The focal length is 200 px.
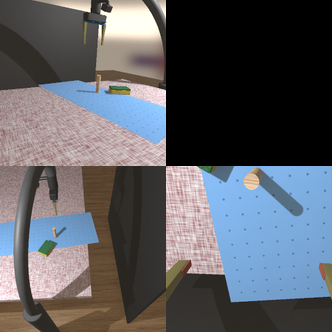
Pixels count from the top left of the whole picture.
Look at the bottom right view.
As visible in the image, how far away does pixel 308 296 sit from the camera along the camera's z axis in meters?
0.407

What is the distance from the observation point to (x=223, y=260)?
38.9cm

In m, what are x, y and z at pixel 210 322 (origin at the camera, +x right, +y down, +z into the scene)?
(-0.130, 0.254, 0.715)

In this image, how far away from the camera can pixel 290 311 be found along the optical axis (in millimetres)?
744

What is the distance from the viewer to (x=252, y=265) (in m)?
0.387

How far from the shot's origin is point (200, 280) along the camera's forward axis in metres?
0.937

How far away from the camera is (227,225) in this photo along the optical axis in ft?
1.170

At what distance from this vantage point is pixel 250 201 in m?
0.332

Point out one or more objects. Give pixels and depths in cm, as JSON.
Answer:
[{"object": "cylinder", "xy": [253, 178], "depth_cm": 24.1}]

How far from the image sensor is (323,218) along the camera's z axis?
330 millimetres

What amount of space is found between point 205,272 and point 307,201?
0.763 feet

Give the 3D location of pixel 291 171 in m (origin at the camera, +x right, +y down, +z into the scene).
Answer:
(0.065, -0.119, 0.303)
